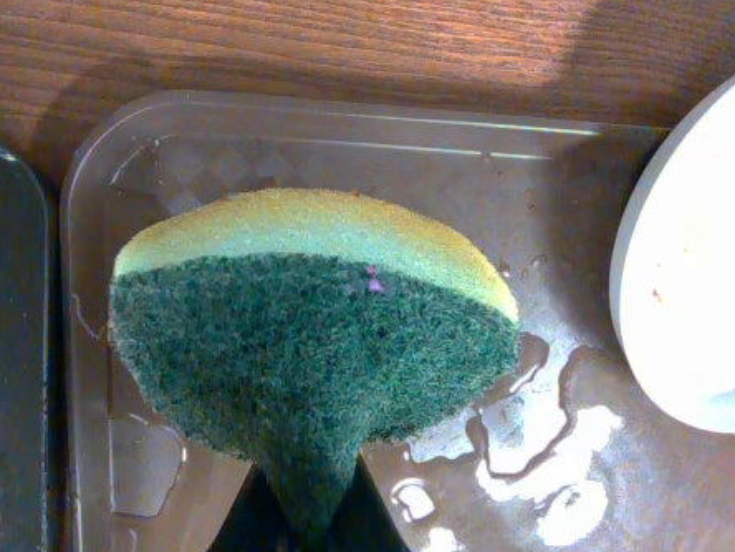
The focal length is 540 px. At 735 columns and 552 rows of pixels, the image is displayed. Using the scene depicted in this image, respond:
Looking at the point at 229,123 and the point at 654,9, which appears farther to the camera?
the point at 654,9

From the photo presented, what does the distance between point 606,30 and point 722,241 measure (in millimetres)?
114

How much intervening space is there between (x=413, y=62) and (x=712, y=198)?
0.15 m

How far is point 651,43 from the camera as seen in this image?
0.829ft

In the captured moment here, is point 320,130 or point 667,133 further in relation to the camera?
point 667,133

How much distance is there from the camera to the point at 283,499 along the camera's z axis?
7.0 cm

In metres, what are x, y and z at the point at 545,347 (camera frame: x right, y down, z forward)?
(0.085, 0.034, 0.270)

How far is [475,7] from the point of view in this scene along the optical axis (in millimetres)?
229

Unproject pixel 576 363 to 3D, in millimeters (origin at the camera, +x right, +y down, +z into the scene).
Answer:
(102, 43, 276)

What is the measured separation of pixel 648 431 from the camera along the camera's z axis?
29.7 cm

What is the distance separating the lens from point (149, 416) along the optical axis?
0.23 meters

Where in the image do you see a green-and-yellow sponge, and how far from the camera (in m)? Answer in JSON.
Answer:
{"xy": [313, 340], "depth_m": 0.071}

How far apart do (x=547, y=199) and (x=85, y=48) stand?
0.20 meters

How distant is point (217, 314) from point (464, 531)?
255mm

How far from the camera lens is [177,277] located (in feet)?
0.22

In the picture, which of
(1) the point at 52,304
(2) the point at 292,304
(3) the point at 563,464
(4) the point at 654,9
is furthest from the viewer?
(3) the point at 563,464

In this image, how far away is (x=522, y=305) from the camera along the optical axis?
0.859ft

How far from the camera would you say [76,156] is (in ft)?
0.61
